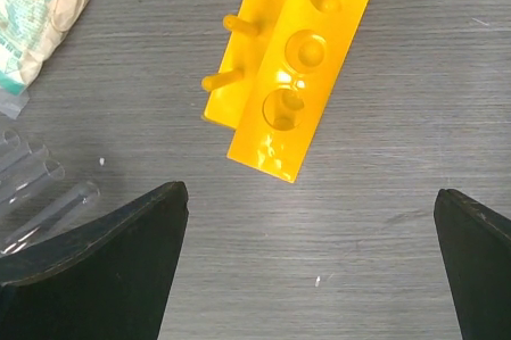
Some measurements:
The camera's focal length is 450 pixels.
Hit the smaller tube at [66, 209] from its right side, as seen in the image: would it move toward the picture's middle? no
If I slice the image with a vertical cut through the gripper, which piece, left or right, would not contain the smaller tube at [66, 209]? right
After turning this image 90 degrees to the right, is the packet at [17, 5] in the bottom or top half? top
